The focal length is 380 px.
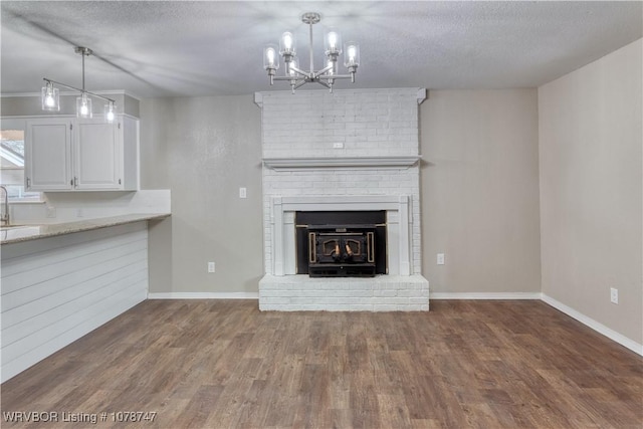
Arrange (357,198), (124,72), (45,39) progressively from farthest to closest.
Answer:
(357,198) → (124,72) → (45,39)

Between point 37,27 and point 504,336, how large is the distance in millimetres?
4025

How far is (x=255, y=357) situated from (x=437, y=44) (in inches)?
104

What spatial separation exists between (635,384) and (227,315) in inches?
123

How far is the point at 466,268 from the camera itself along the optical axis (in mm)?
4156

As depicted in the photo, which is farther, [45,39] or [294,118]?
[294,118]

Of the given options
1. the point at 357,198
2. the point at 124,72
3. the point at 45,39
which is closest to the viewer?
the point at 45,39

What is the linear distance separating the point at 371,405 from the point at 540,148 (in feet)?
11.0

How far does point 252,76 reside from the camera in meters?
3.50

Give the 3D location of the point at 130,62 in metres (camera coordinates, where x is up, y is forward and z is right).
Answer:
(1.24, 3.11, -1.57)

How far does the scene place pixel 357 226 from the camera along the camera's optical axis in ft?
13.3

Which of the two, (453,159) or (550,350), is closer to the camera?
(550,350)

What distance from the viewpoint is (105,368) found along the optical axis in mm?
2600

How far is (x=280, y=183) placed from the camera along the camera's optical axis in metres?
4.17

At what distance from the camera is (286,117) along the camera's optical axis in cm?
413

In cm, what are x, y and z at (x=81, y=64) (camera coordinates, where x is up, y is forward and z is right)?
(124, 315, -199)

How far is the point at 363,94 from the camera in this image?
408 centimetres

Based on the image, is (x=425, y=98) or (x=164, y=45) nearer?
(x=164, y=45)

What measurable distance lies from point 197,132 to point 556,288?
4.14 metres

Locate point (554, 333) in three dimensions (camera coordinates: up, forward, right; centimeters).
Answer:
(-98, 314, 193)

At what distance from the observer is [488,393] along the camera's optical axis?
2219 mm

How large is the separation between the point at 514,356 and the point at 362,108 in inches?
108

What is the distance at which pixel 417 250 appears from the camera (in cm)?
413
